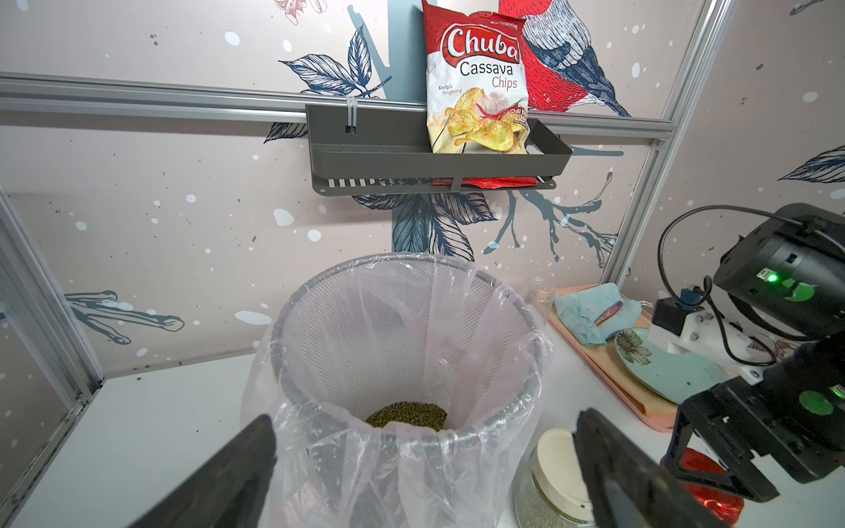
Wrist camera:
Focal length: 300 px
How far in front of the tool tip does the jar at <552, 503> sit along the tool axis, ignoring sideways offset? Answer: Roughly 4.1 inches.
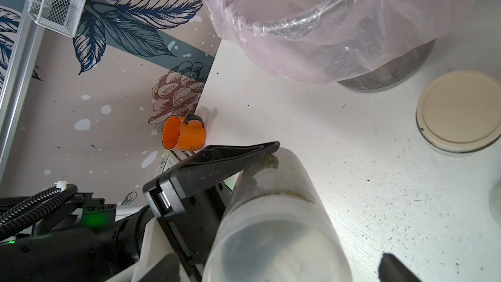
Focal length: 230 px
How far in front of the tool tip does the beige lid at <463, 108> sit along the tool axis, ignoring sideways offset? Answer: Roughly 6.6 inches.
